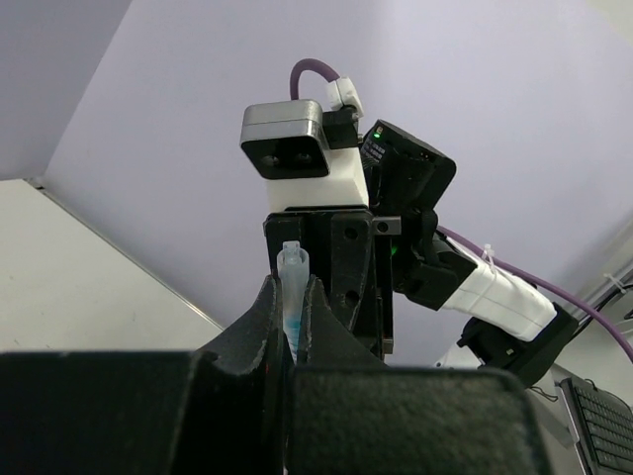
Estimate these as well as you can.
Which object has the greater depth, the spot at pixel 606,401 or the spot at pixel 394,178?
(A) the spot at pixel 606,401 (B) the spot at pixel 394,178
(A)
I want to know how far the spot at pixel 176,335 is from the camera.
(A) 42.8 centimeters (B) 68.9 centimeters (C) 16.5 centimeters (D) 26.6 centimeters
(B)
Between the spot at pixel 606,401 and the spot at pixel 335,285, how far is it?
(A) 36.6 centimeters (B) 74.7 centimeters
(B)
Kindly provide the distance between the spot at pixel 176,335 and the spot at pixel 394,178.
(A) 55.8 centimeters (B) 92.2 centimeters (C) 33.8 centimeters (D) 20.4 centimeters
(A)
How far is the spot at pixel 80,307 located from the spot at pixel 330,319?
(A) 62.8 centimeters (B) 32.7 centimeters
(A)
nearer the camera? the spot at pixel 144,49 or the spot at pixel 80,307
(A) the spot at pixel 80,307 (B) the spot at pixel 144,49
(A)
